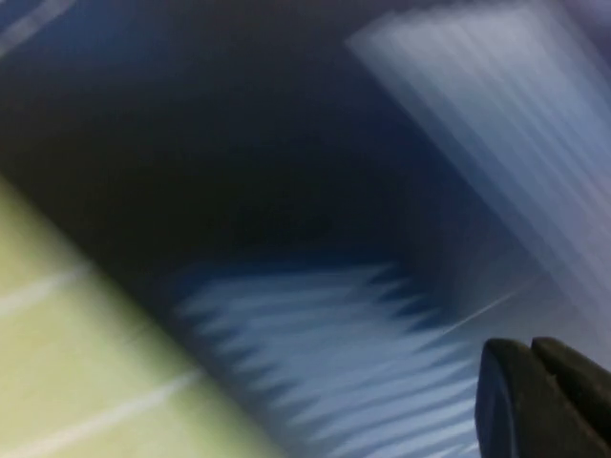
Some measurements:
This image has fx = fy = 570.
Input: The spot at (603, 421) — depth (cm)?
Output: I'd estimate 8.6 cm.
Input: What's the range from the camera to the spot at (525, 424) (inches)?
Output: About 3.2 in from the camera.
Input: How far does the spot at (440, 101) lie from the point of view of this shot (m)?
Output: Its depth is about 0.164 m.
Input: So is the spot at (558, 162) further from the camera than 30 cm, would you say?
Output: No
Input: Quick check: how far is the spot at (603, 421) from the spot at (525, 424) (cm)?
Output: My estimate is 1.5 cm.
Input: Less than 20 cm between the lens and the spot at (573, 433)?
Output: Yes
